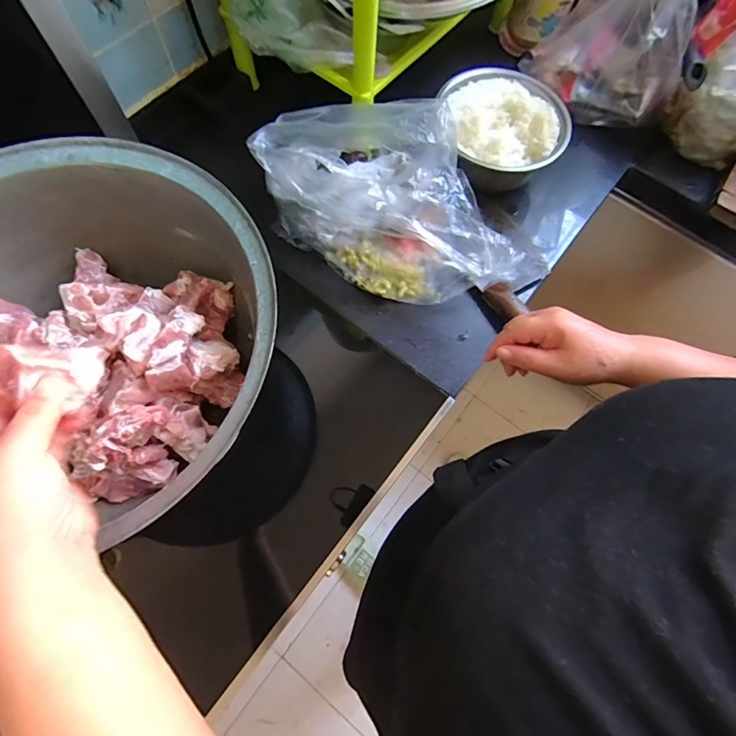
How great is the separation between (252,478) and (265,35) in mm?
589

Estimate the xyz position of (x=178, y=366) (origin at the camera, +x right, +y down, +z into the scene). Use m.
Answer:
(-0.163, -0.002, 0.370)

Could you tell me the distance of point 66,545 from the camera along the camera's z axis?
0.222 m

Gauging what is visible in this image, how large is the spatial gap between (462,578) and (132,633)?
18.7cm

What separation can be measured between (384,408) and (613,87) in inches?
29.38

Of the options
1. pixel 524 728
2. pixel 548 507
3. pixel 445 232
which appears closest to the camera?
pixel 524 728

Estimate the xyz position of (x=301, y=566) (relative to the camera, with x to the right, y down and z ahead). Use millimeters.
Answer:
(-148, 445, 963)

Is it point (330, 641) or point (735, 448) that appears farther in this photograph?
point (330, 641)

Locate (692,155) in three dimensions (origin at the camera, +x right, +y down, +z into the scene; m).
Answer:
(0.496, -0.325, 0.659)

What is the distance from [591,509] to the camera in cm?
21.9

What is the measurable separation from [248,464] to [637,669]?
0.558 m

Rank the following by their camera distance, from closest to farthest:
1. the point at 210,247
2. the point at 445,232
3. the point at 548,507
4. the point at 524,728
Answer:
the point at 524,728 < the point at 548,507 < the point at 210,247 < the point at 445,232

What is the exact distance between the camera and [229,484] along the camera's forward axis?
0.629 metres

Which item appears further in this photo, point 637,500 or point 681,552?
point 637,500

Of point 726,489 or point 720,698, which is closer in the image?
point 720,698

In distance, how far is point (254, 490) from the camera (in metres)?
0.645

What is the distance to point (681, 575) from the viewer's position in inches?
7.02

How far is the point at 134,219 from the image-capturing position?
0.440 meters

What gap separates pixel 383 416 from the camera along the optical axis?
1.071m

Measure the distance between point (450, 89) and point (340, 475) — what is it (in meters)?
0.806

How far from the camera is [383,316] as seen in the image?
56.8 cm

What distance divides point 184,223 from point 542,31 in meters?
0.713

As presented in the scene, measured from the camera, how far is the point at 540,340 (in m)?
0.390
